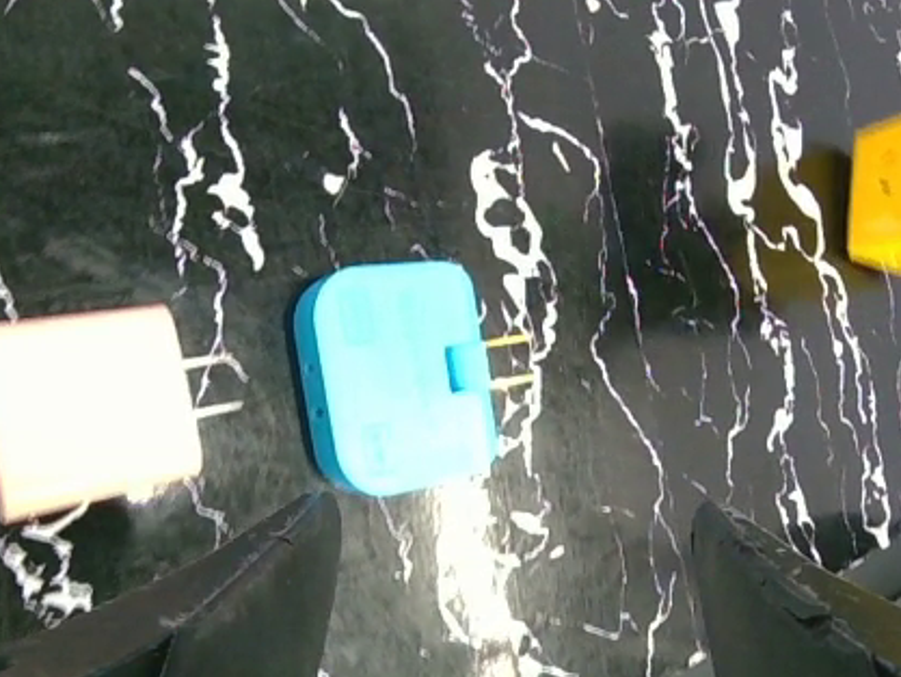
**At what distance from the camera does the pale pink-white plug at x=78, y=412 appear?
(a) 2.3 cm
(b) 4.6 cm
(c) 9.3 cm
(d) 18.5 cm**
d

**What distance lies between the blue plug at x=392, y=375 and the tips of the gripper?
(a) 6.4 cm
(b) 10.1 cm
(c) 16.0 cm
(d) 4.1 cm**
b

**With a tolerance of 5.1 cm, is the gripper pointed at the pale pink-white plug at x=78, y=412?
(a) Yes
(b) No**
b

